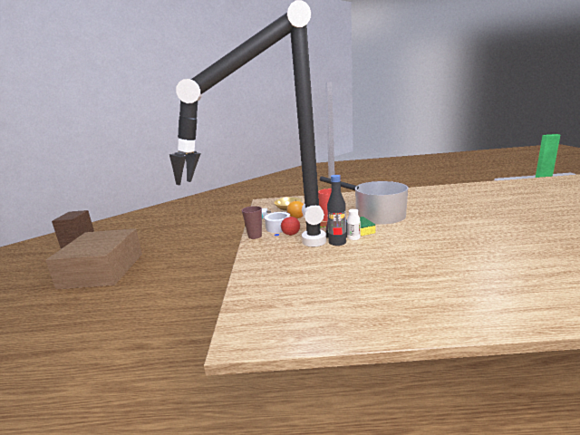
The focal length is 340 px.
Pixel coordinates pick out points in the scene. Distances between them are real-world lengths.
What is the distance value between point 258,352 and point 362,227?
63.3 centimetres

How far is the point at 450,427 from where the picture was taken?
119.1cm

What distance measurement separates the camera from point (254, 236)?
1.24m

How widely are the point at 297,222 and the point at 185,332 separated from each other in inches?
39.26

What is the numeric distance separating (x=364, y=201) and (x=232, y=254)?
1.58 meters

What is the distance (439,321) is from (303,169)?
57.7 centimetres

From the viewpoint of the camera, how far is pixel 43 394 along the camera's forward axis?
1467 millimetres

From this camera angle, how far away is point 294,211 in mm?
1371

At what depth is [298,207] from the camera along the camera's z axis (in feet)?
4.50

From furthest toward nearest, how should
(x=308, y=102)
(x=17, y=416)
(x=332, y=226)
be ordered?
(x=17, y=416) > (x=332, y=226) > (x=308, y=102)

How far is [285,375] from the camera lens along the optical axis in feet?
4.81

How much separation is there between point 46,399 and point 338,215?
145.6 centimetres

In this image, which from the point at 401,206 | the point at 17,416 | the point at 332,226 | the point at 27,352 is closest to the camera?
the point at 332,226

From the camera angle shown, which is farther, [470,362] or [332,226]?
[470,362]

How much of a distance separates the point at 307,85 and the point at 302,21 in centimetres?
16.2

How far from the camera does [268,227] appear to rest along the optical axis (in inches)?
50.78

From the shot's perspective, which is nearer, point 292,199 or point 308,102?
point 308,102

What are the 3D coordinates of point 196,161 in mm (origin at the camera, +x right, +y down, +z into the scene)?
(-292, -173, 1063)

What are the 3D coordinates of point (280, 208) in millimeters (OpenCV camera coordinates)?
(-42, -38, 1507)

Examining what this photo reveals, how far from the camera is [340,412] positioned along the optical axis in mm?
1277

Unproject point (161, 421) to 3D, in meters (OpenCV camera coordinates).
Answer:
(-0.487, 0.777, 1.297)

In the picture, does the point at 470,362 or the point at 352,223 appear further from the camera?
the point at 470,362

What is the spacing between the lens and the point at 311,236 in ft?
3.72
